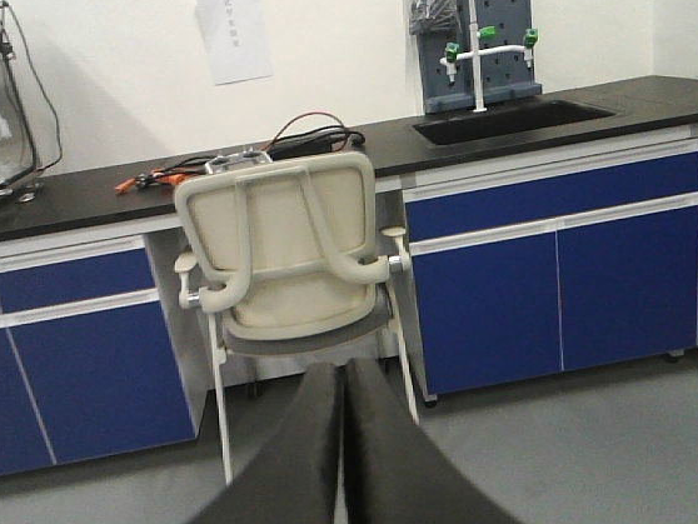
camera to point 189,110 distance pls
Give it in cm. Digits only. 213.0
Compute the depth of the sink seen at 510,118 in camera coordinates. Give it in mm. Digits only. 1898
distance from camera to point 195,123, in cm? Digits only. 214.9
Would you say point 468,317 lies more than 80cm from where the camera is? yes
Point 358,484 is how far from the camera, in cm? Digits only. 9.3
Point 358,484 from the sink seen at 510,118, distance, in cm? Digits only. 193.1
